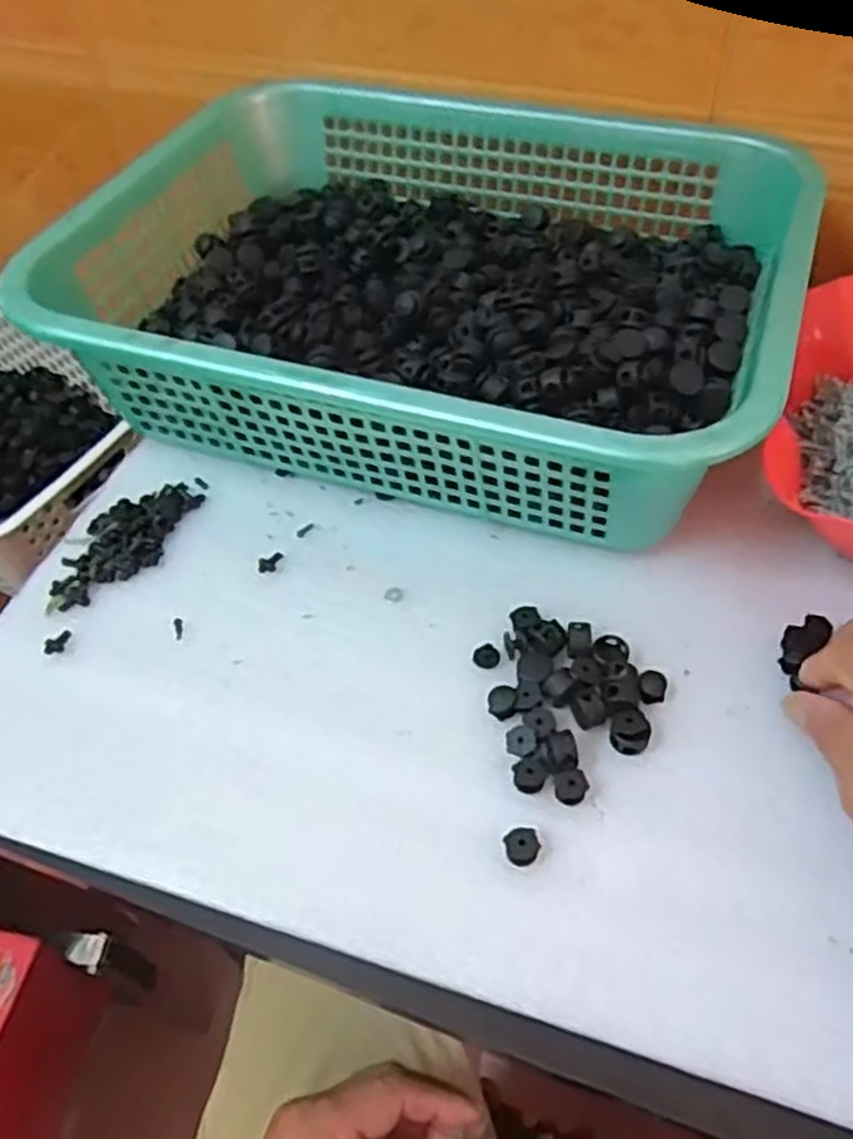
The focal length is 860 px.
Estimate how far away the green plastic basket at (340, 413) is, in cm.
49.0
